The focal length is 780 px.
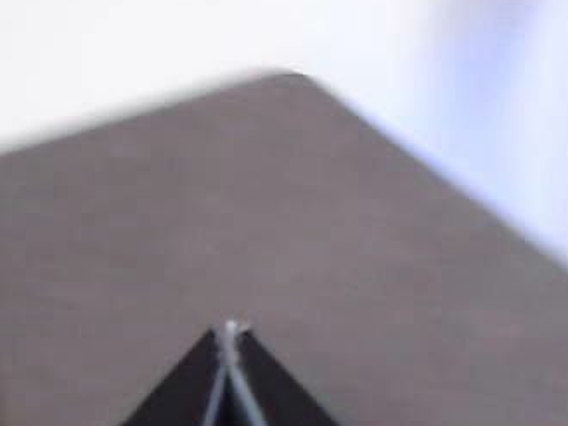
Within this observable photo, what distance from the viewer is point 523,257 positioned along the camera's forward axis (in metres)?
0.629

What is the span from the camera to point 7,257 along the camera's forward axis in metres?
0.660

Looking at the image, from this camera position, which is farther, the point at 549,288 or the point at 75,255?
the point at 75,255

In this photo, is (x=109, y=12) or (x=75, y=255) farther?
(x=109, y=12)

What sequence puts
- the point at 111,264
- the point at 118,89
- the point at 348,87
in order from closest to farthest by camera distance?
the point at 111,264
the point at 118,89
the point at 348,87

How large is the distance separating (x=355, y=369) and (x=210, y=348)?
43.2 cm

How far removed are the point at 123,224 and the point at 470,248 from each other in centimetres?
29.9

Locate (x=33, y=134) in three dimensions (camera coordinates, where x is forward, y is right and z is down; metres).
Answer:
(0.835, -0.273, -0.086)

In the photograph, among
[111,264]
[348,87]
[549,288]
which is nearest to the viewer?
[549,288]

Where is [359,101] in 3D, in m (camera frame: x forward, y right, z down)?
(1.003, 0.096, -0.143)

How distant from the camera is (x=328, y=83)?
3.211 ft

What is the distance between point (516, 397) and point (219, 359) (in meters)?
0.439

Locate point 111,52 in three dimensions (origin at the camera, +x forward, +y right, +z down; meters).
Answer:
(0.831, -0.186, -0.174)

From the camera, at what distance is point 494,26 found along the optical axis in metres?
1.025

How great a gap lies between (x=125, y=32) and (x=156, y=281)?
0.329 meters

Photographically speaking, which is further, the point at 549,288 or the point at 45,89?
the point at 45,89

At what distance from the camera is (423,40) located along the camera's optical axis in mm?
993

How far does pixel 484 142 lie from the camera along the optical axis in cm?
111.5

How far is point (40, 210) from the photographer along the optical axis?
72.0 cm

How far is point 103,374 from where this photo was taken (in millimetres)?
545

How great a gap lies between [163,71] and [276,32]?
5.52 inches

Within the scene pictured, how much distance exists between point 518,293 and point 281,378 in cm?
51.6

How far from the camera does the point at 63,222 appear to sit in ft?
2.301
